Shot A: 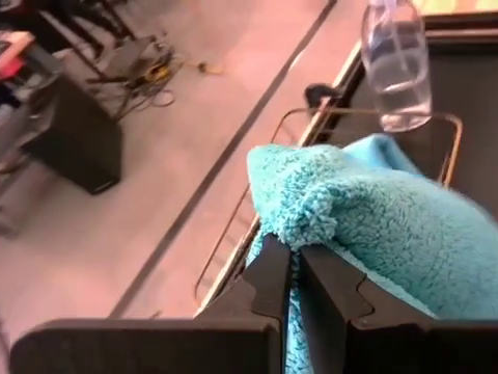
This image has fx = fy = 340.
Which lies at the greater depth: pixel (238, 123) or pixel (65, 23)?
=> pixel (65, 23)
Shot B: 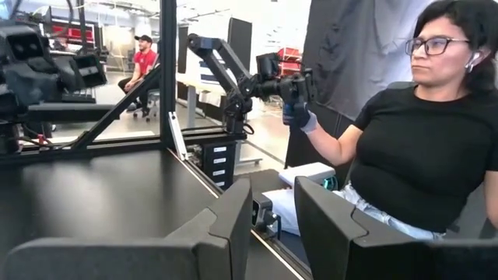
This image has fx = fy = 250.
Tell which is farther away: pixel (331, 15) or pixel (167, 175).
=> pixel (331, 15)
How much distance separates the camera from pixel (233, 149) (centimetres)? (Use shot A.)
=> approx. 202 cm
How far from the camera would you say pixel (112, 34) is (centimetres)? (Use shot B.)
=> approx. 373 cm
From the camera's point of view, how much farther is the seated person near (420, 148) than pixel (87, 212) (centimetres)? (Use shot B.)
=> approx. 23 cm
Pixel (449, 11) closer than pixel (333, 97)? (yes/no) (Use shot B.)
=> yes
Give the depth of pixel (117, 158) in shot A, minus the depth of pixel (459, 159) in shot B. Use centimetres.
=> 181 cm
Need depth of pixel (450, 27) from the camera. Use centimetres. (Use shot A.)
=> approx. 56 cm
